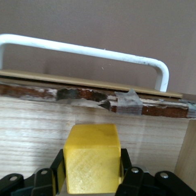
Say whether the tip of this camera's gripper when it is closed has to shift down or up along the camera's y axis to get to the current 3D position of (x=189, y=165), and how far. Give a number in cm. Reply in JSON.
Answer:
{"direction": "down", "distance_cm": 2.8}

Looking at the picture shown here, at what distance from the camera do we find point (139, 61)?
0.478ft

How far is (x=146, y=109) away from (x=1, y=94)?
4.00 inches

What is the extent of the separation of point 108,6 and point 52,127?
0.672 ft

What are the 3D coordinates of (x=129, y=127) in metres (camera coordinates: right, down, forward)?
(0.039, 0.036, 0.195)

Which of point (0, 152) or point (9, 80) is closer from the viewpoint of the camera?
point (9, 80)

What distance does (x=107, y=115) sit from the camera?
18.6 centimetres

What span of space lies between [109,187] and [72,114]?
0.084 metres

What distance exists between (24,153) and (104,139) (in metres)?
0.108

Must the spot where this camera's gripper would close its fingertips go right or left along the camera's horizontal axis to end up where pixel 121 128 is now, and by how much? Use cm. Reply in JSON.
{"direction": "right", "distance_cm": 3.4}

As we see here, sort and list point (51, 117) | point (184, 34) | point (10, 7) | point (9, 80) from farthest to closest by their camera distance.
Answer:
point (184, 34) → point (10, 7) → point (51, 117) → point (9, 80)

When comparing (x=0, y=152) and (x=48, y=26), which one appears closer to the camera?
(x=0, y=152)

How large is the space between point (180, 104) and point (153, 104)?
0.025 metres

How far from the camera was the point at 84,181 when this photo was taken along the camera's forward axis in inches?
5.30

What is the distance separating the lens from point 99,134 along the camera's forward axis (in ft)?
0.499

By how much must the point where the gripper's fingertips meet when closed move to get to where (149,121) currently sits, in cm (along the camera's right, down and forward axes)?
(6.9, -3.0, 3.3)

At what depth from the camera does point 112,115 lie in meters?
0.187

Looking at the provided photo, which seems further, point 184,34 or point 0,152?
point 184,34

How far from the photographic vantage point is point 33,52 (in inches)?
10.26

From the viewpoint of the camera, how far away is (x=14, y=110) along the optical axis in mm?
173

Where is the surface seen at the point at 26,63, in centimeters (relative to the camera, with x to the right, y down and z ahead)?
(-11.8, -5.8, 26.4)

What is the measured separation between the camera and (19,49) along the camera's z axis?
256 mm

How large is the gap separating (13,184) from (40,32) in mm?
223

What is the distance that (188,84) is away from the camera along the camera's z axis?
12.31 inches

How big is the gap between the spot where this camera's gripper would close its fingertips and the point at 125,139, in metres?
0.054

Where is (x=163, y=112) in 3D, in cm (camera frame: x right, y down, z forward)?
(5.1, 1.2, 12.2)

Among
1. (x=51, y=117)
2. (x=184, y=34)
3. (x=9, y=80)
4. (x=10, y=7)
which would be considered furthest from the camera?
(x=184, y=34)
